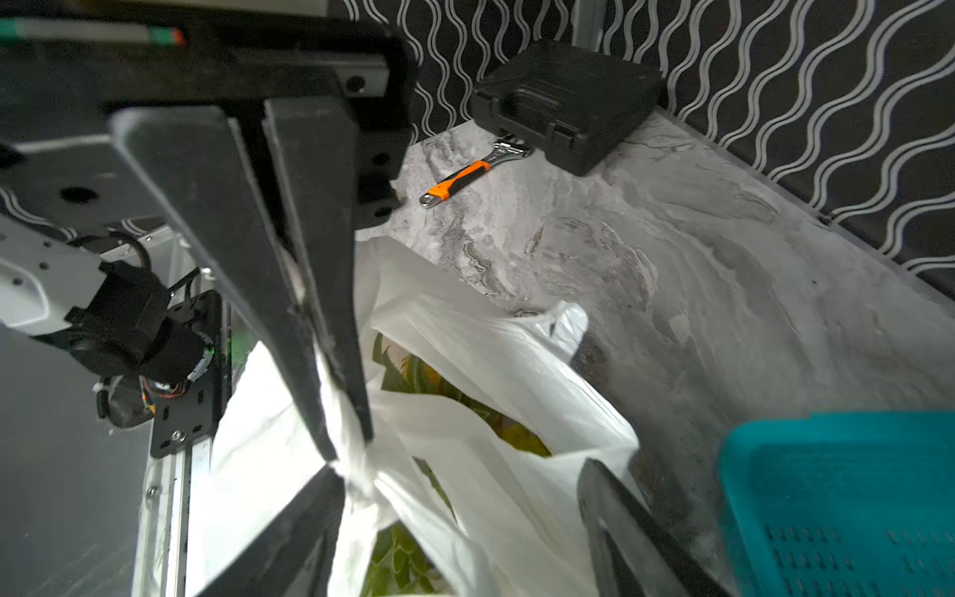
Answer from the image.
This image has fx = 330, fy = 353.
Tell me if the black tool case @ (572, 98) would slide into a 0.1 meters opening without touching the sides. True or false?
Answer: false
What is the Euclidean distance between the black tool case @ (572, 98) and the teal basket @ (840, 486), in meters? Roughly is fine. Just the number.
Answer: 0.48
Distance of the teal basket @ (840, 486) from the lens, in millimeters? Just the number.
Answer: 249
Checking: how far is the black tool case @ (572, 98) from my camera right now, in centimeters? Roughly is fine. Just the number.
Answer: 48
